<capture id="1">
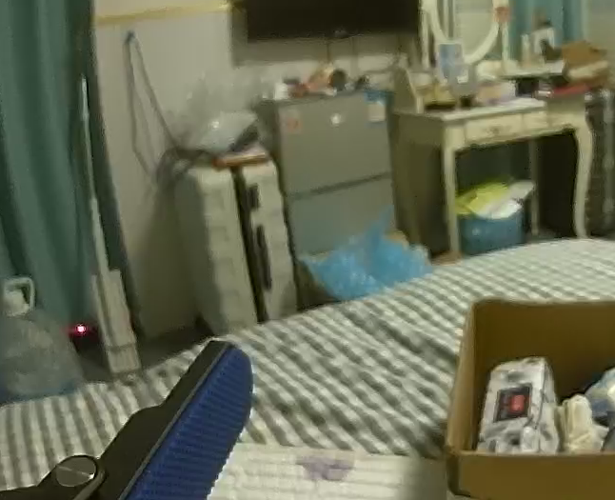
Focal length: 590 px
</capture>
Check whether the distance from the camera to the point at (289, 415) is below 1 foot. No
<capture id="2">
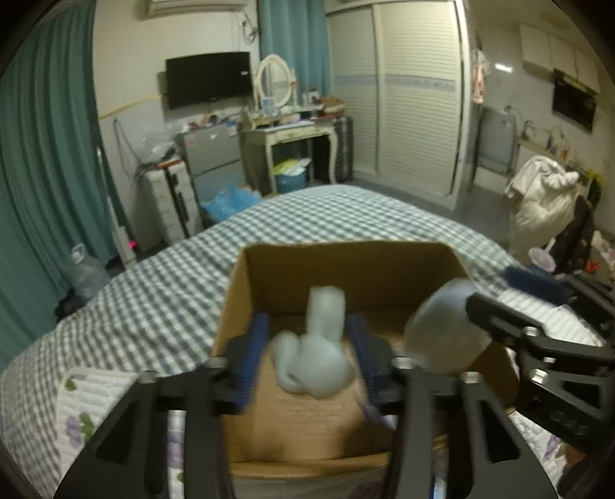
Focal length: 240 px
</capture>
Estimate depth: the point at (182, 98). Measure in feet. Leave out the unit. 4
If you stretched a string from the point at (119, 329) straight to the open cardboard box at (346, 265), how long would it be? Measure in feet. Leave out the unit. 1
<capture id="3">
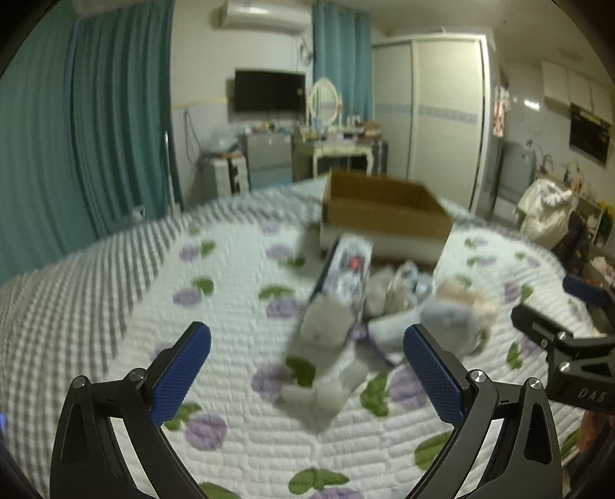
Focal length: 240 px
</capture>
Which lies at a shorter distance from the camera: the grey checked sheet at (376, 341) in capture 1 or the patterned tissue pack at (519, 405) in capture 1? patterned tissue pack
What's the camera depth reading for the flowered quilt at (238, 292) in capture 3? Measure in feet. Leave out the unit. 1
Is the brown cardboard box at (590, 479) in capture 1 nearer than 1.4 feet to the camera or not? Yes
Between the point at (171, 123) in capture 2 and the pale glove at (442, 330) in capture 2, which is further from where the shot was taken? point at (171, 123) in capture 2
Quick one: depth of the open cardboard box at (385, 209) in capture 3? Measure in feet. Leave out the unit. 1
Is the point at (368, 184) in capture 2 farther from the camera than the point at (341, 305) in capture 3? Yes
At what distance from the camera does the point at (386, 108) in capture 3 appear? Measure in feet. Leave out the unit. 7
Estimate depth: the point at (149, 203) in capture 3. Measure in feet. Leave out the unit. 6
